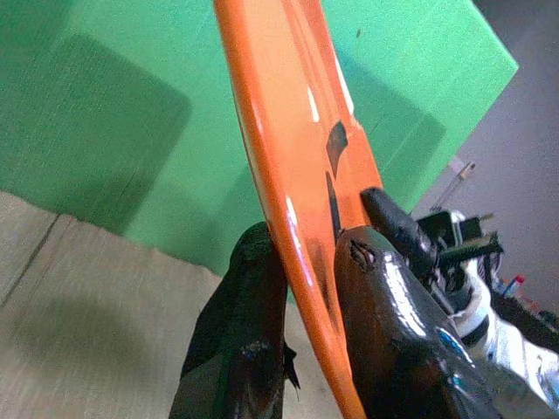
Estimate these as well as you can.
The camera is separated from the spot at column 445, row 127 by 52.0 cm.
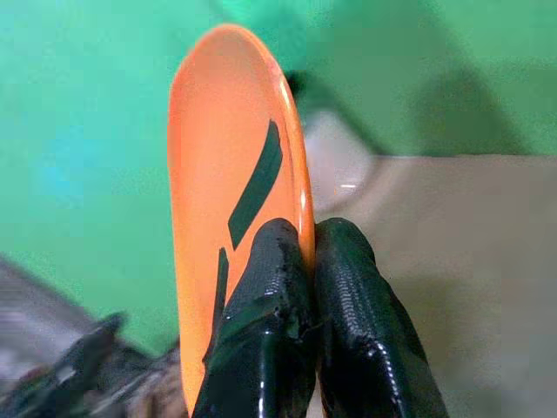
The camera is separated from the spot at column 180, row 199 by 25.9 cm.
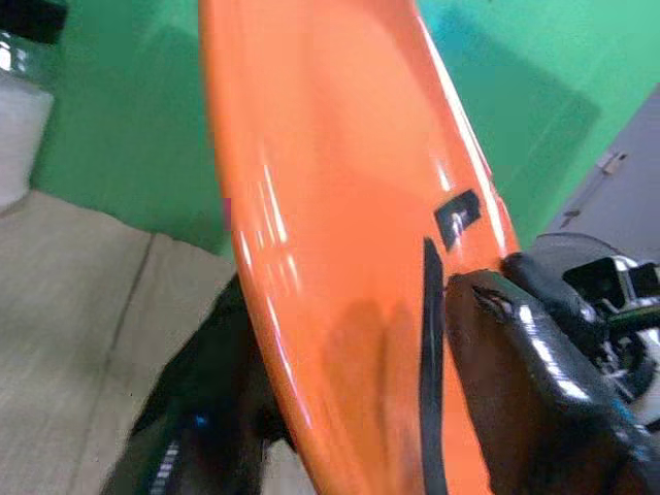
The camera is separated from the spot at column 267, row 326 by 6.2 cm.
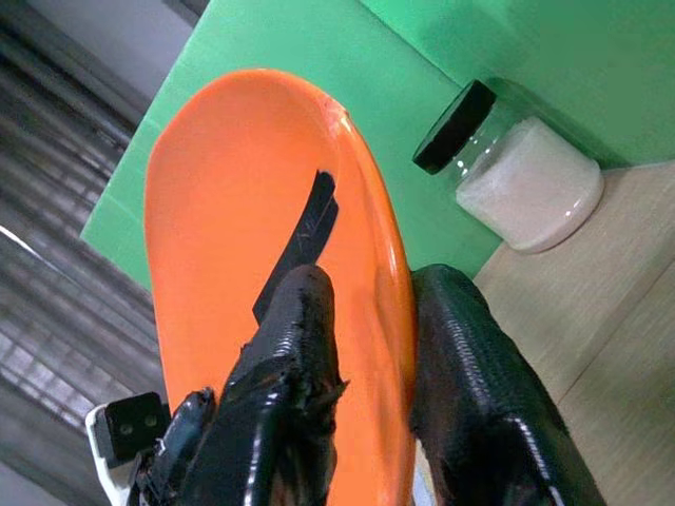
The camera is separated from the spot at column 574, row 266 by 36.5 cm.
